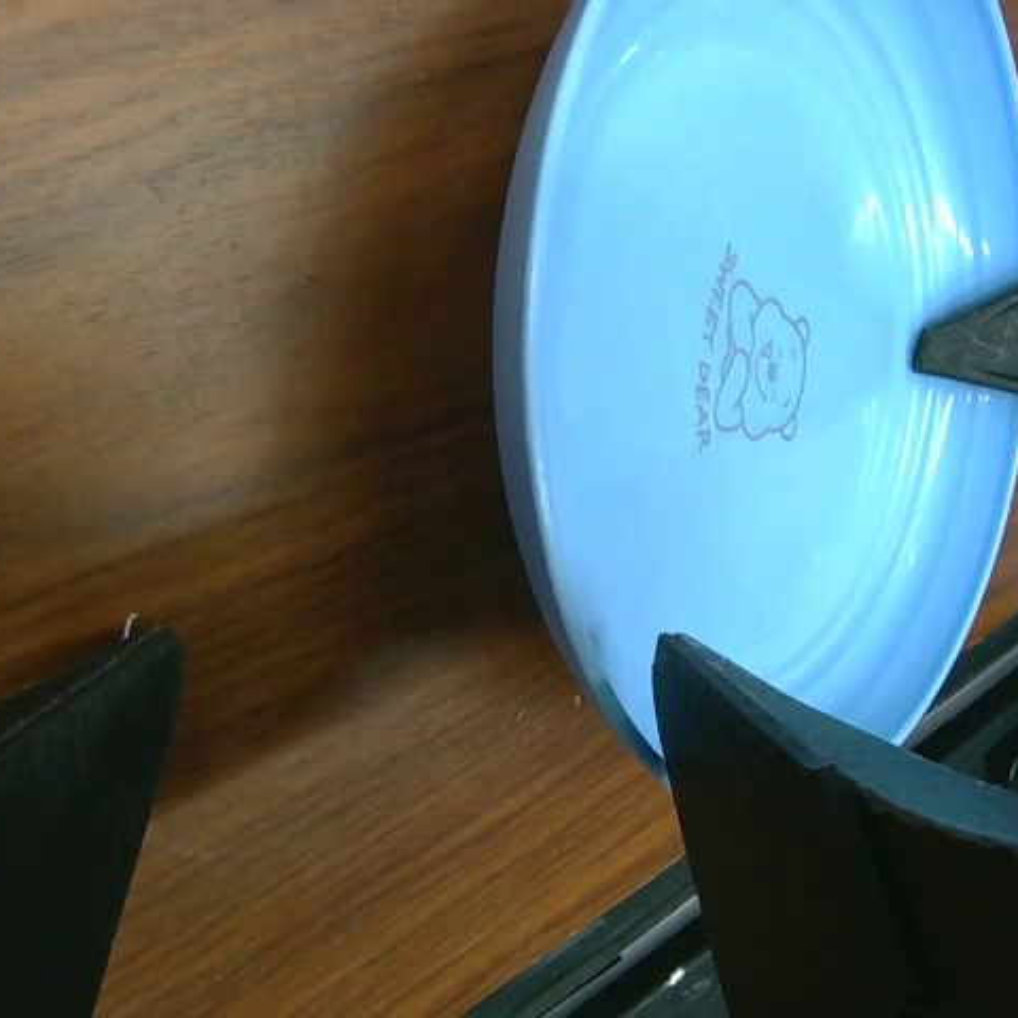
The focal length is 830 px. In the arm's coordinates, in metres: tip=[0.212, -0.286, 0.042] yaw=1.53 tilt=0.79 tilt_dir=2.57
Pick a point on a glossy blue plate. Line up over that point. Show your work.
Glossy blue plate: at (760, 189)
Where the gripper would land: (351, 606)
Offset right in the image ≈ 0.099 m
Offset up in the image ≈ 0.093 m
Image right, in the arm's axes = (cos(yaw), sin(yaw)) = (cos(1.53), sin(1.53)) = (0.041, 0.999)
Image up, in the arm's axes = (-sin(yaw), cos(yaw)) = (-0.999, 0.041)
Move = offset right × image right + offset up × image up = 0.099 × (0.041, 0.999) + 0.093 × (-0.999, 0.041) = (-0.089, 0.103) m
New position = tip + move = (0.212, -0.286) + (-0.089, 0.103) = (0.123, -0.183) m
Distance to move = √((-0.089)² + 0.103²) = 0.136 m
Lined up before the move (within 0.02 m)? 0.136 ≥ 0.02, so no
